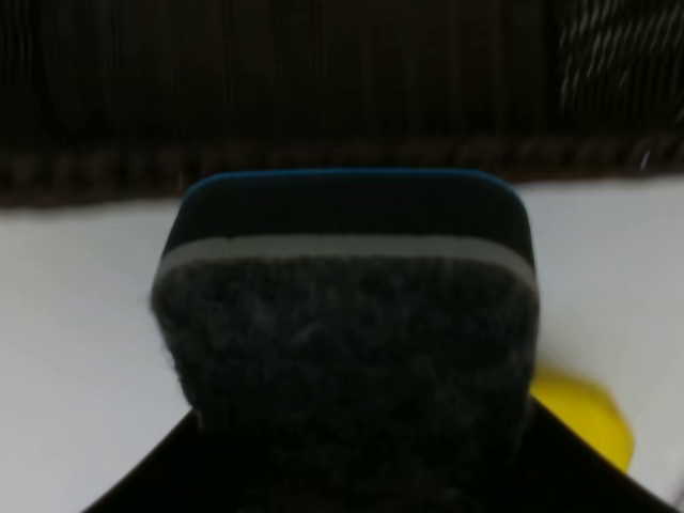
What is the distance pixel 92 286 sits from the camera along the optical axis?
284mm

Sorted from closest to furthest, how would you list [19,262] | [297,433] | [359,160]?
[297,433] → [359,160] → [19,262]

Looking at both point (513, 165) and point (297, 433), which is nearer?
point (297, 433)

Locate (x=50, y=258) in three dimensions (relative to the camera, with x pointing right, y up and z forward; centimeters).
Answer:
(-12.7, 0.1, 28.0)

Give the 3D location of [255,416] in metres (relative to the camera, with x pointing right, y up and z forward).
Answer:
(-0.014, -0.024, 0.102)

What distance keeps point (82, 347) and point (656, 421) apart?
0.934 feet

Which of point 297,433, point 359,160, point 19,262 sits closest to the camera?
point 297,433

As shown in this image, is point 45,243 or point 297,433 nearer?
point 297,433

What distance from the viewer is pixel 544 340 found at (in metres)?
0.322

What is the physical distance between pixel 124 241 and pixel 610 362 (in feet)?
0.793

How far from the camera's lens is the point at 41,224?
27.7cm

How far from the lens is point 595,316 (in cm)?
32.4

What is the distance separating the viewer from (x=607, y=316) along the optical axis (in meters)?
0.325

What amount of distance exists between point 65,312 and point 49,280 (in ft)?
0.050

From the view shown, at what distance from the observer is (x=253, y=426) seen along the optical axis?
0.102 m

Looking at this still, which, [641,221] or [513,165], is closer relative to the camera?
[513,165]

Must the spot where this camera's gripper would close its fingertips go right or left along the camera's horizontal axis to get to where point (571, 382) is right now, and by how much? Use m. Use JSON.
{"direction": "right", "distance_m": 0.102}

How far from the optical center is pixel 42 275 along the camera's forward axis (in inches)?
11.04

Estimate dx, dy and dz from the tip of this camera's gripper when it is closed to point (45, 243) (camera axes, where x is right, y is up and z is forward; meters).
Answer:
(-0.132, 0.038, 0.155)

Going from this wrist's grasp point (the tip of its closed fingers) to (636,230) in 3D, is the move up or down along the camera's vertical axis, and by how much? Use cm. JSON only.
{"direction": "up", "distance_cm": 4.5}

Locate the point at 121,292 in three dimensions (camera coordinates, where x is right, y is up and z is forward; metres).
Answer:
(-0.100, -0.014, 0.286)

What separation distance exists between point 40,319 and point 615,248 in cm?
26.9

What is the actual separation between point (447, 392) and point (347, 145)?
0.139m

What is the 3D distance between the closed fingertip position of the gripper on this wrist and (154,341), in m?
0.190

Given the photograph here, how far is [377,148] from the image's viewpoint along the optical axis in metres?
0.226

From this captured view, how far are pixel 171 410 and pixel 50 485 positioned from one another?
0.062 meters

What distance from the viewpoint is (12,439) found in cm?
28.7
